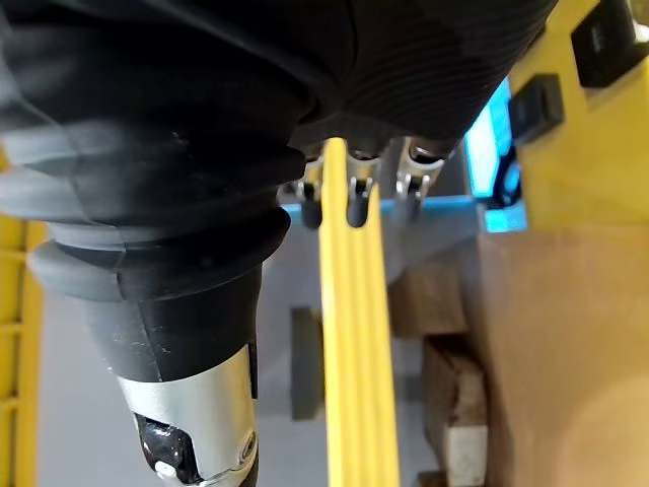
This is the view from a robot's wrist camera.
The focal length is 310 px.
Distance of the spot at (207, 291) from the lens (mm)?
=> about 63 millimeters
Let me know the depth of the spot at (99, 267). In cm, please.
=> about 5 centimeters
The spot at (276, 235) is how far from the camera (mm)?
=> about 69 millimeters
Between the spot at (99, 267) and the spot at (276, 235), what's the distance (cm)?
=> about 3 centimeters
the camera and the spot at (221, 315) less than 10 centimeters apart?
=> yes
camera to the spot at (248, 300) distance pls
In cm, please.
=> about 7 centimeters
